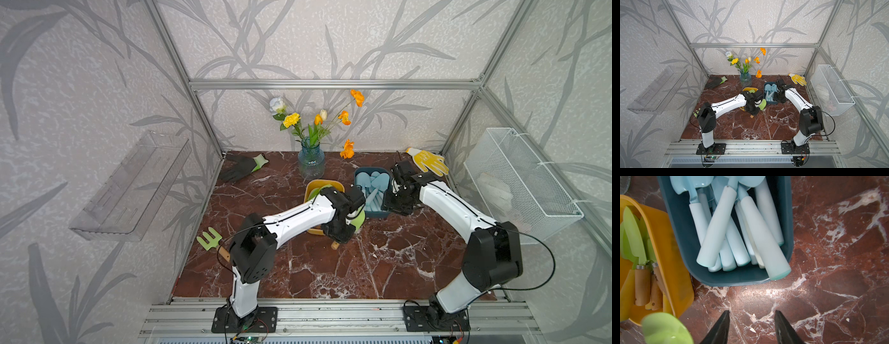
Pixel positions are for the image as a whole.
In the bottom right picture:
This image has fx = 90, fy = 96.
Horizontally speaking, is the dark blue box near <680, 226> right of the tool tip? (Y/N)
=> N
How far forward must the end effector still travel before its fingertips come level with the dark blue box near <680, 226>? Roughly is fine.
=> Roughly 10 centimeters.
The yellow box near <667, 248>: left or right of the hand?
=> Left, as far as I can tell.
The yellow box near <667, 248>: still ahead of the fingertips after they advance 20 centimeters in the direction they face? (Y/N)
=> N
